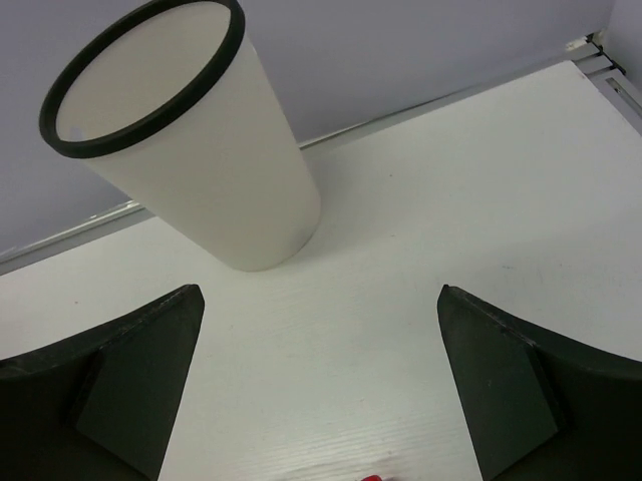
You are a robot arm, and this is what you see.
Q1. What's the range from the camera to the spot at pixel (457, 405) (inches)? Format: JSON
A1. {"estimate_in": 13}

Q2. Where along the depth axis is the spot at pixel (369, 446), counting from the camera (inches)? Format: JSON
A2. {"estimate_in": 13}

Q3. From where the camera stands, is the spot at pixel (475, 271) or the spot at pixel (42, 306) closer? Format: JSON
A3. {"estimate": "spot at pixel (475, 271)"}

Q4. Work out how far the spot at pixel (597, 372) is from the spot at pixel (369, 446). Use inches. Format: JSON
A4. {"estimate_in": 13}

Q5. The spot at pixel (597, 372) vs the spot at pixel (483, 261): is the first one farther from the camera? Format: JSON
A5. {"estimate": false}

